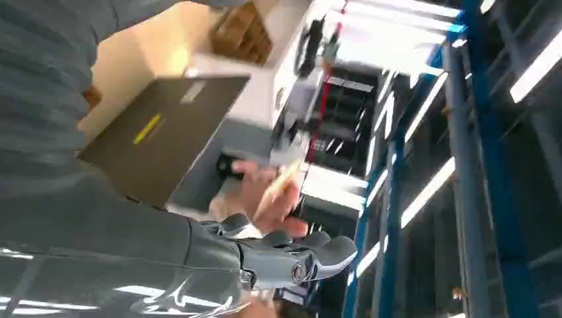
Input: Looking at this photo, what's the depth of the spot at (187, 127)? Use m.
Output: 0.46 m
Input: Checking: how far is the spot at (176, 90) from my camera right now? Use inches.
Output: 21 in
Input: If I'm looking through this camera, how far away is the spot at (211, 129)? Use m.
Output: 0.44 m
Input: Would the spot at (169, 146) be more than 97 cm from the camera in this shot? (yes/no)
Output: No
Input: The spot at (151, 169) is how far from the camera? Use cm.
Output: 41 cm
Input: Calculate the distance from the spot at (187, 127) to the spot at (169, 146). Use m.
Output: 0.04 m
